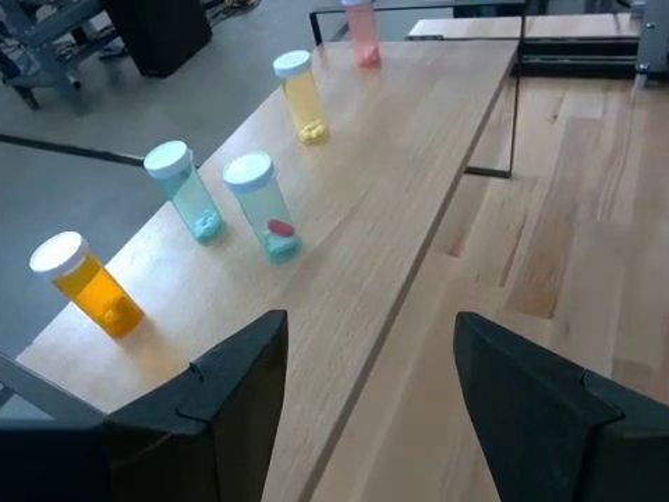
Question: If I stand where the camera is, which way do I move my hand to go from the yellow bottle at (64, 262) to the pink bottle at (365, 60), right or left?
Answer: right

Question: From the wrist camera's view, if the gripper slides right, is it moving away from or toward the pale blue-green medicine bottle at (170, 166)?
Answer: away from

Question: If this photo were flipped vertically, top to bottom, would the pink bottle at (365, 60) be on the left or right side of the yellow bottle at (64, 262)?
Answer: right

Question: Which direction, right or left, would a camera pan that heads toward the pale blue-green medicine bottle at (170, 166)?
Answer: left

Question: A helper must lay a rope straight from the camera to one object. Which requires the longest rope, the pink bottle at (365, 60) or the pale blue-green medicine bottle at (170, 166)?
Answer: the pink bottle

